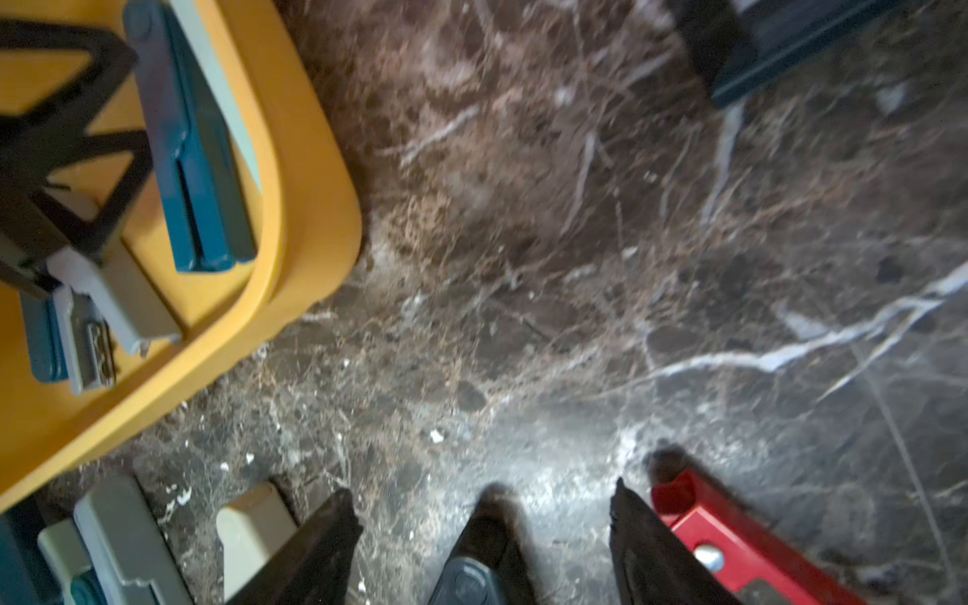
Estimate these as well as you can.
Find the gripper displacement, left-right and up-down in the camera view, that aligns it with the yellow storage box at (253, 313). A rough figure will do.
left: 8 cm, up: 3 cm

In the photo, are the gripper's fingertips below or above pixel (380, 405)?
below

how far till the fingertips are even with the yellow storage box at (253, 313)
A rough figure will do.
5 cm

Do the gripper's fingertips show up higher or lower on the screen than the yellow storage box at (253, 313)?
lower

